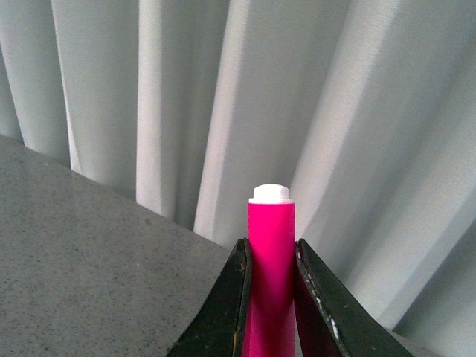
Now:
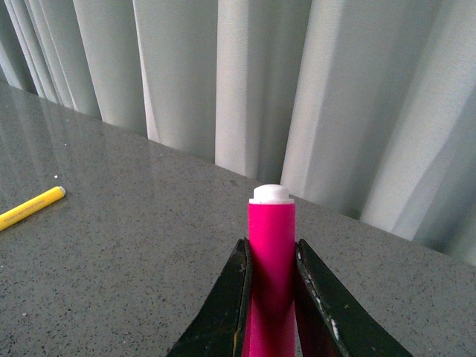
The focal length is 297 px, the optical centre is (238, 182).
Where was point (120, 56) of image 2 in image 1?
[46, 87]
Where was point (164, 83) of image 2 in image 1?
[87, 121]
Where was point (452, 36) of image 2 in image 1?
[321, 124]
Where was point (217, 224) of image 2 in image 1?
[121, 266]
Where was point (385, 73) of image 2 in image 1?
[279, 140]
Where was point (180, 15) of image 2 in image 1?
[104, 62]
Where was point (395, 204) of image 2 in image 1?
hidden
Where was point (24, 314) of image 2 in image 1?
out of view
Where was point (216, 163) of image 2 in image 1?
[136, 200]
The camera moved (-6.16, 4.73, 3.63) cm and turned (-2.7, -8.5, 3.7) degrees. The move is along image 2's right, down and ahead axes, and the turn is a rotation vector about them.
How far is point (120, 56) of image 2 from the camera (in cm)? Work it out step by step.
Match in image 1: (46, 87)
Lens distortion: small
Without the rotation = (46, 87) rotated by (2.7, 8.5, -3.7) degrees = (96, 90)
Disparity in y = 90 - 56 = 34 px
Pixels from centre = 90 - 182 = -92 px
Depth = (focal length * move down - pixels from centre * move ahead) / disparity = (297 * 4.73 - (-92) * 3.63) / 34 = (1404.81 - (-333.96)) / 34 = 1738.77 / 34 = 51.1 cm
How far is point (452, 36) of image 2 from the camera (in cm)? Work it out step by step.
Match in image 1: (321, 124)
Lens distortion: small
Without the rotation = (321, 124) rotated by (2.7, 8.5, -3.7) degrees = (367, 99)
Disparity in x = 367 - 452 = -85 px
Pixels from centre = 367 - 238 = 129 px
Depth = (focal length * move right - pixels from centre * move ahead) / disparity = (297 * (-6.16) - 129 * 3.63) / (-85) = (-1829.52 - 468.27) / (-85) = -2297.79 / (-85) = 27.0 cm
